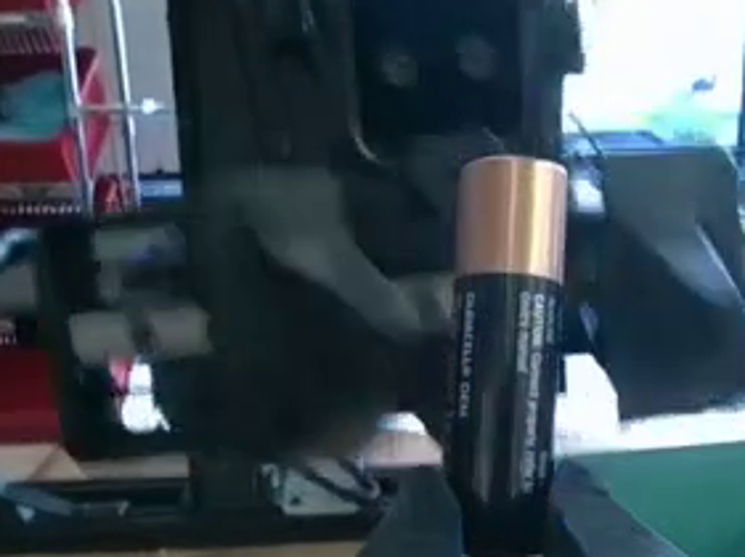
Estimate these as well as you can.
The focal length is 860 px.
Is a finger opening of 1 inch too small for the copper-topped black battery? Answer yes or no. Answer: no
In which direction, left or right, would the copper-topped black battery need to slide to be horizontally centred in this wrist-camera image? Answer: left
